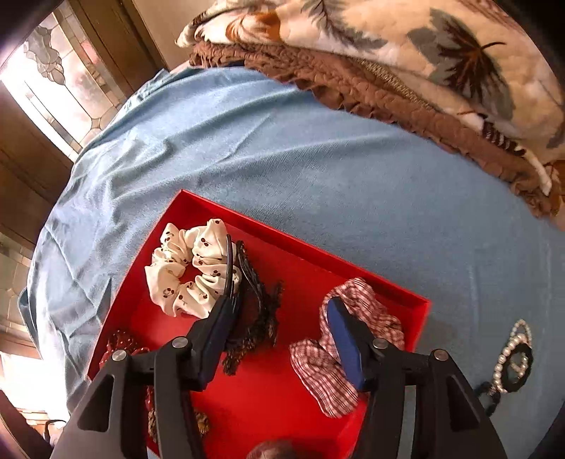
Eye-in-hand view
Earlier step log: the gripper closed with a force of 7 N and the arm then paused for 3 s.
How far from the camera would you say the white cherry scrunchie seen at (190, 268) is? That's 6.9 inches.
I'm checking: the checked scrunchie seen at (319, 372) further than 4 inches from the camera? True or false? True.
Say how far the point at (272, 158) is from the point at (195, 119). I get 6.6 inches.
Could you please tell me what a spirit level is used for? A spirit level is used to check whether a surface is perfectly horizontal or vertical.
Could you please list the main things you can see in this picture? I can see a red tray, several scrunchies and hair ties, some beaded items, a blue cloth, a patterned fabric with a brown ruffled edge, and black gripper fingers.
Straight-line distance, the checked scrunchie seen at (319, 372) to the white cherry scrunchie seen at (190, 268)? About 5.2 inches, straight-line.
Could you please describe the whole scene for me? A black gripper reaches over a shallow red container holding hair accessories and beaded items. The container rests on a blue cloth, with a floral fabric trimmed in ruffled brown along the top. A few more accessories lie outside it on the right.
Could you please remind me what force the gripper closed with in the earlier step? The gripper closed with a force of 7 N.
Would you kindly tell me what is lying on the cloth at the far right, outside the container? It is a string of pale, pearl-like beads together with a black band.
